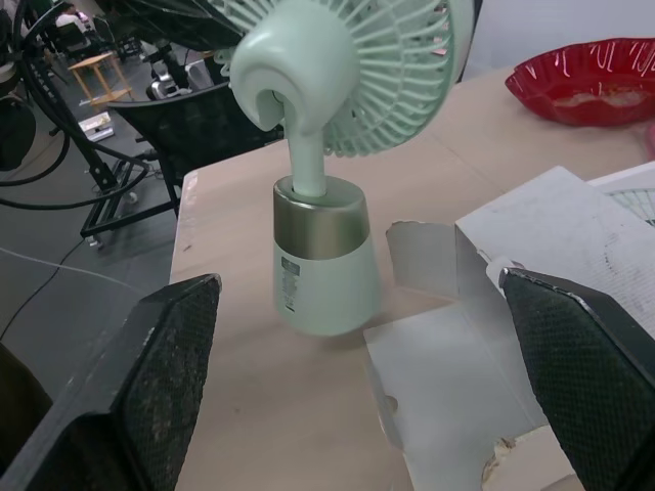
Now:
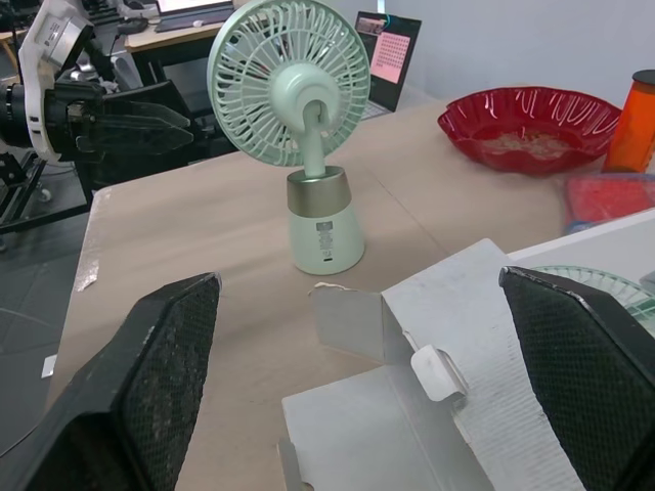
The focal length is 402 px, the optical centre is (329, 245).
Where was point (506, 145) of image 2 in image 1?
[580, 100]
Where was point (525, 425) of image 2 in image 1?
hidden
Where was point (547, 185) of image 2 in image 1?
[627, 135]
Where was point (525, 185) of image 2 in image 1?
[602, 137]
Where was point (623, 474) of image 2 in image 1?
on the gripper
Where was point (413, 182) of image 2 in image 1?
[482, 144]
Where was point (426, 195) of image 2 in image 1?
[495, 154]
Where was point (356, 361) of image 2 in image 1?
[432, 299]
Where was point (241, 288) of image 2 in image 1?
hidden
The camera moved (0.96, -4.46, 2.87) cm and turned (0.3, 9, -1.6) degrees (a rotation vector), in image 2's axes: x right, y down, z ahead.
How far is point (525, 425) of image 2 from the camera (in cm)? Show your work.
In image 1: hidden, so can't triangulate
Depth by eye ≈ 18.0 cm
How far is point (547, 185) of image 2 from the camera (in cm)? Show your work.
In image 1: (627, 135)
Lens distortion: small
Corrected for the turn = (627, 135) rotated by (-0.3, -9, 1.6) degrees = (541, 154)
Parallax in y = 154 − 185 = -31 px
Pixels from centre = 154 − 245 = -91 px
Depth = (focal length × move down − pixels from centre × move ahead) ÷ parallax = (402 × (-4.46) − (-91) × 2.87) ÷ (-31) = (-1792.92 − (-261.17)) ÷ (-31) = -1531.75 ÷ (-31) = 49.4 cm
